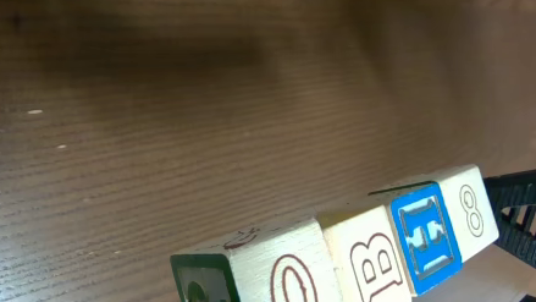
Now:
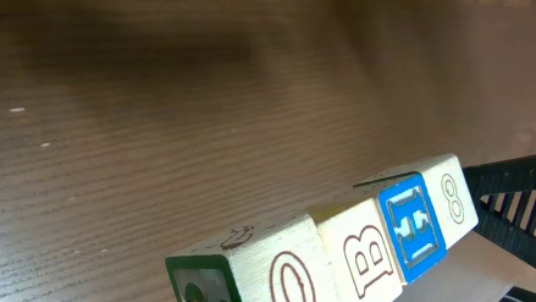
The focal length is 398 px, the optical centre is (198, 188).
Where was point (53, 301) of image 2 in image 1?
[66, 301]
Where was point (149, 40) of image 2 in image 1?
[165, 44]
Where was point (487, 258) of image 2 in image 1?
[500, 266]
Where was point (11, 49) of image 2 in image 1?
[30, 52]
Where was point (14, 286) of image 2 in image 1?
[28, 286]
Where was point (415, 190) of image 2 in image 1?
[431, 199]
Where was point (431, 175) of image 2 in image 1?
[449, 185]
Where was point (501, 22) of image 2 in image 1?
[516, 27]
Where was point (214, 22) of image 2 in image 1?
[229, 26]
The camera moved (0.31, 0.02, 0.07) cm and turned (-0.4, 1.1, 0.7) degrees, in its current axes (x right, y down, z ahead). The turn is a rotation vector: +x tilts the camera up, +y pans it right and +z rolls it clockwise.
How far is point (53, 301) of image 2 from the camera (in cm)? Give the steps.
Match in image 1: (66, 301)
Lens distortion: small
With the camera's turn undone = (66, 301) rotated by (0.4, -1.1, -0.7) degrees = (59, 300)
Disparity in x = 59 - 53 = 6 px, too small to triangulate
Depth ≈ 18.4 cm
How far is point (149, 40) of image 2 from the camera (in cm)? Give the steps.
Match in image 1: (165, 44)
Lens distortion: small
With the camera's turn undone = (165, 44) rotated by (0.4, -1.1, -0.7) degrees = (155, 41)
Disparity in x = 155 - 149 = 6 px, too small to triangulate
Depth ≈ 19.3 cm
